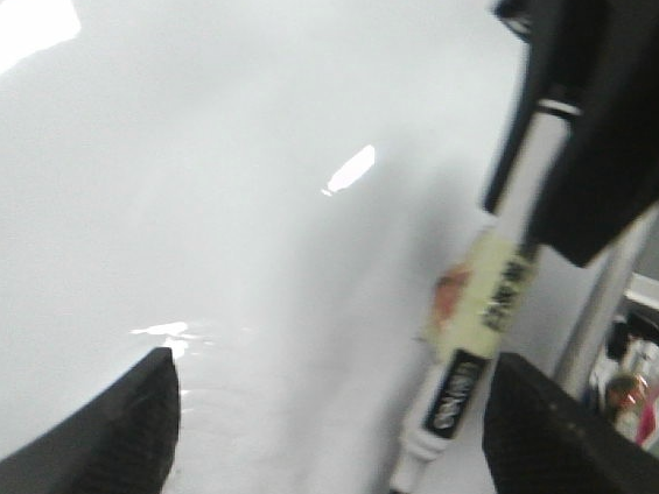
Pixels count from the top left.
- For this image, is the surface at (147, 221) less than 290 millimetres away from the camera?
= yes
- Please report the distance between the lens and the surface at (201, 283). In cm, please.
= 20.5
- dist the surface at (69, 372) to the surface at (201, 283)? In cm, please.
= 4.9
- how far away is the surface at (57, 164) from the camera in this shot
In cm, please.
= 19.1
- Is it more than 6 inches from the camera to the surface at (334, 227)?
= yes
